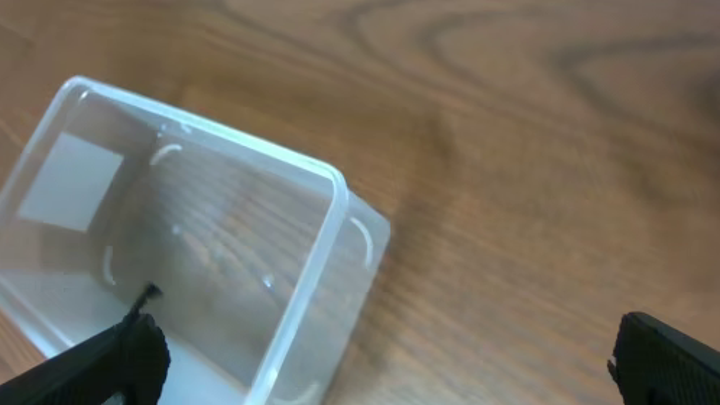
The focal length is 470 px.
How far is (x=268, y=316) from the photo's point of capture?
37.5 cm

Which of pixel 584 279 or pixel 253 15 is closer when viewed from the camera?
pixel 584 279

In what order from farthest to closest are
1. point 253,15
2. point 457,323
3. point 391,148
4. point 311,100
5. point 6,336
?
1. point 6,336
2. point 253,15
3. point 311,100
4. point 391,148
5. point 457,323

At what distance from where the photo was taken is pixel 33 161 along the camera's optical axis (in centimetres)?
40.6

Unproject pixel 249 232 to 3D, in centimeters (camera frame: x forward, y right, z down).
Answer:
(40.6, -9.3, 2.5)

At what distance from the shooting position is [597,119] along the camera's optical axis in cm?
29.7

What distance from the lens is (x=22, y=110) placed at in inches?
25.18

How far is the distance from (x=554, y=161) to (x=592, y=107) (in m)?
0.044

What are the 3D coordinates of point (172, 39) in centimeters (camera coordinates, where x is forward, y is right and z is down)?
(53.3, -21.1, -18.4)

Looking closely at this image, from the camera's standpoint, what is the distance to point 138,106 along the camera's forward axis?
358 mm

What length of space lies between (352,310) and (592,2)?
27.8cm

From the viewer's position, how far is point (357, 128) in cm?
38.3

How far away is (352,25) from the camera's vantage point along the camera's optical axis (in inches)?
16.36

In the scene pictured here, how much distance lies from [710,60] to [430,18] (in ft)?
0.662

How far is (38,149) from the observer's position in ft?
1.327

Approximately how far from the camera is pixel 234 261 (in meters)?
0.405

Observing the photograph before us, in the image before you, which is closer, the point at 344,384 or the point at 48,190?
the point at 344,384

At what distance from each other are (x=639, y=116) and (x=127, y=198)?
46.0 centimetres

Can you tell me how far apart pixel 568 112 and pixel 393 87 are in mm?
138

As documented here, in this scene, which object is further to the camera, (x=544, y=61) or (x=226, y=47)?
(x=226, y=47)

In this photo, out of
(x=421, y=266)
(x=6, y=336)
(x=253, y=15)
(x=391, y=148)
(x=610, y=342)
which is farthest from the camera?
(x=6, y=336)

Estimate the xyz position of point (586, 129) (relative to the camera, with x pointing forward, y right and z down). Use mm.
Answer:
(299, 150, -48)

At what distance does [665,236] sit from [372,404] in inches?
8.35
